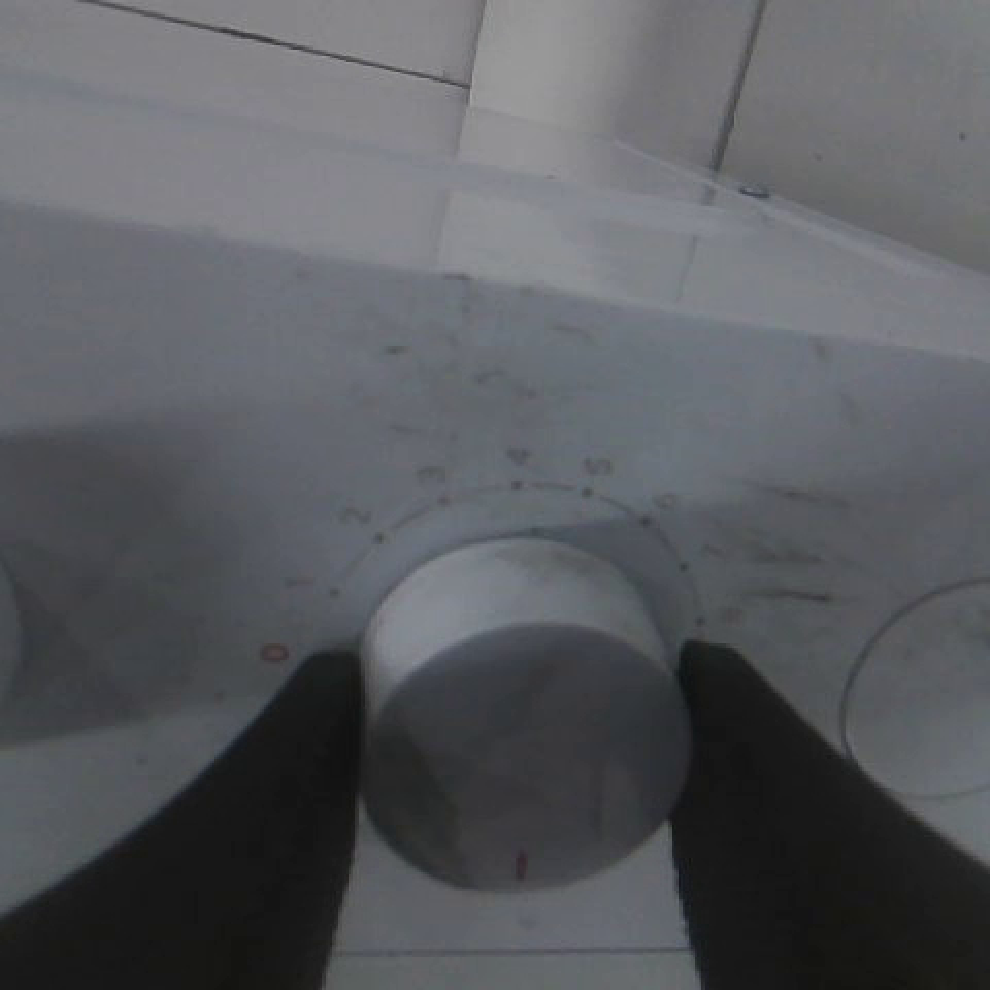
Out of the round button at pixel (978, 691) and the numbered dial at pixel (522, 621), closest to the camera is the numbered dial.
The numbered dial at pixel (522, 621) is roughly 3 centimetres across.
